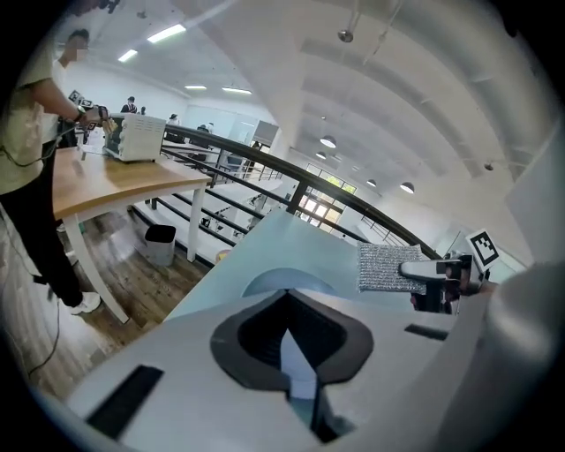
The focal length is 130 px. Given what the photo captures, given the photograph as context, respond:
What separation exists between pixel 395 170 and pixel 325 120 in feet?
12.73

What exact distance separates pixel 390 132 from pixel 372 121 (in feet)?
2.38

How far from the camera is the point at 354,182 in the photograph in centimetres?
680.1

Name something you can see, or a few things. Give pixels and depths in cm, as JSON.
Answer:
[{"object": "scrubber", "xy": [390, 267], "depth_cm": 19.1}, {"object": "plate", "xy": [283, 282], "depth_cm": 28.7}]

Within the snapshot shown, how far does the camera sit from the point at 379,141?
3832 mm

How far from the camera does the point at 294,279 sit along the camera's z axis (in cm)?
30.3

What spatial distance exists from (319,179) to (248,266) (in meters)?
0.68

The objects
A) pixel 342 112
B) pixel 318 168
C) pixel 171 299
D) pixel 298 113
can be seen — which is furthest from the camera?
pixel 318 168

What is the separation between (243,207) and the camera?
3.172 feet

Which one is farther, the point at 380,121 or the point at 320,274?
the point at 380,121

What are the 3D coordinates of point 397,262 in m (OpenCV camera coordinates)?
(0.201, 0.068, 0.190)

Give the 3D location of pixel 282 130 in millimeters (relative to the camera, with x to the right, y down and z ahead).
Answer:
(-81, -3394, 4199)

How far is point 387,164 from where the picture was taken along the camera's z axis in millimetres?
4772

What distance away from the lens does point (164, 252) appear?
80.8 cm

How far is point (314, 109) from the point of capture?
387.6 cm

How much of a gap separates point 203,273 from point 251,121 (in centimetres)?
550.6

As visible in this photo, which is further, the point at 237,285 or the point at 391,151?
the point at 391,151

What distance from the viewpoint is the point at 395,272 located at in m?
0.18
